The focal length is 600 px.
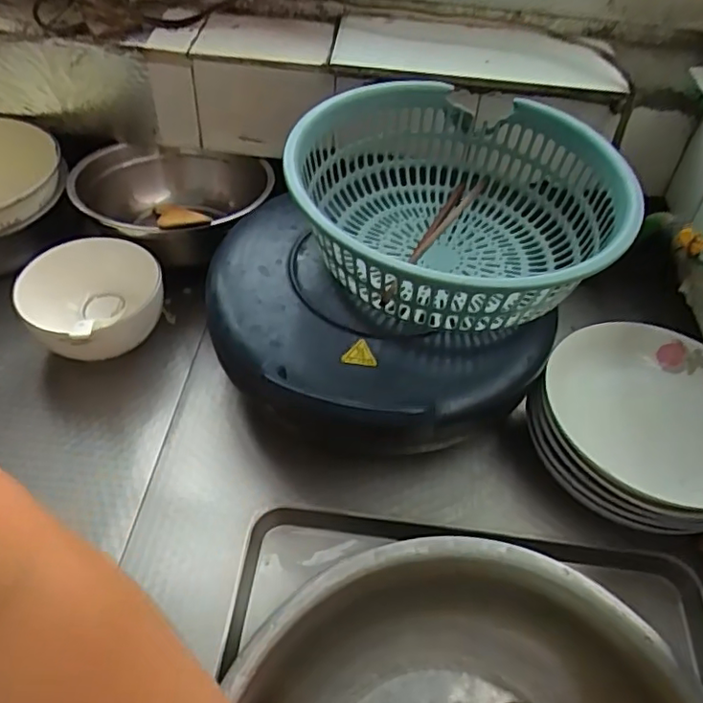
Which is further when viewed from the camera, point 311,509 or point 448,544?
point 311,509

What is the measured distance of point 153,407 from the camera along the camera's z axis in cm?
56.6

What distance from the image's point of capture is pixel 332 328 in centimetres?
49.6

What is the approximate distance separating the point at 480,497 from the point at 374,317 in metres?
0.182

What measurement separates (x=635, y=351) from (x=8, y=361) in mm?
623

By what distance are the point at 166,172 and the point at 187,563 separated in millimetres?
471

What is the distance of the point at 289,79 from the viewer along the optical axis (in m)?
0.626

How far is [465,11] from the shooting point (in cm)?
64.4

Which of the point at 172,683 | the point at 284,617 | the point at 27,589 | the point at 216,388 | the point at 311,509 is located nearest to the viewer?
the point at 27,589

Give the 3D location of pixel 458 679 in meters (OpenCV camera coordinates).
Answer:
(0.087, 0.268, 0.488)

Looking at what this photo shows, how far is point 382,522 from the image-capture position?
504 mm

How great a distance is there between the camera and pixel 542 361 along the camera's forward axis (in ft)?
1.649

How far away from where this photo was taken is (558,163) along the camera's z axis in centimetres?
55.0

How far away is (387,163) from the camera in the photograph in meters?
0.594

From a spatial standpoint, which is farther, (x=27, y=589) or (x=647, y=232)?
(x=647, y=232)

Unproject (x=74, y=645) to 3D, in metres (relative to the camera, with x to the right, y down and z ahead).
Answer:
(-0.118, 0.125, 0.255)

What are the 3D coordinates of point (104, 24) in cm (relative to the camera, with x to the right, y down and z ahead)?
(-25.7, -34.1, 62.3)

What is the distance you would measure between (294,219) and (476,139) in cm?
20.0

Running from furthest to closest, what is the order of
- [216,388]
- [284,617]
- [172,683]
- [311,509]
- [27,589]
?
[216,388]
[311,509]
[284,617]
[172,683]
[27,589]

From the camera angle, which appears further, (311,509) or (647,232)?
(647,232)

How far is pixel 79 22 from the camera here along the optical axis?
624 millimetres

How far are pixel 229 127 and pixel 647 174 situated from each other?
0.478 metres

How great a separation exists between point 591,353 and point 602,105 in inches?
10.30
